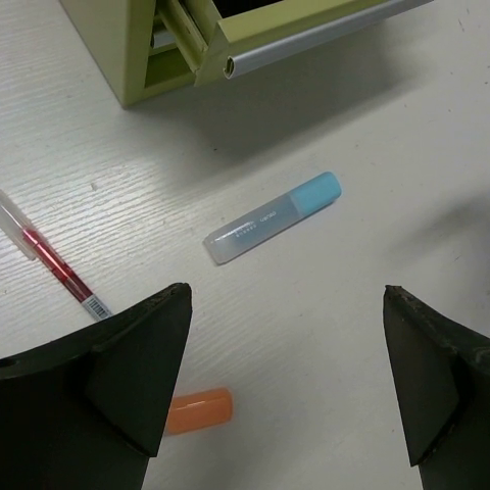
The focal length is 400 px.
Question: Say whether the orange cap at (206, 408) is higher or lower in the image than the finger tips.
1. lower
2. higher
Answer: 1

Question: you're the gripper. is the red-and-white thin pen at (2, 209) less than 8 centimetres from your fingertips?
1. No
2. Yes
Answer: 1

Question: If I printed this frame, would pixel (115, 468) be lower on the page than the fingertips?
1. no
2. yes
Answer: 2

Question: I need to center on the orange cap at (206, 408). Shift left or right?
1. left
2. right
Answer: 1

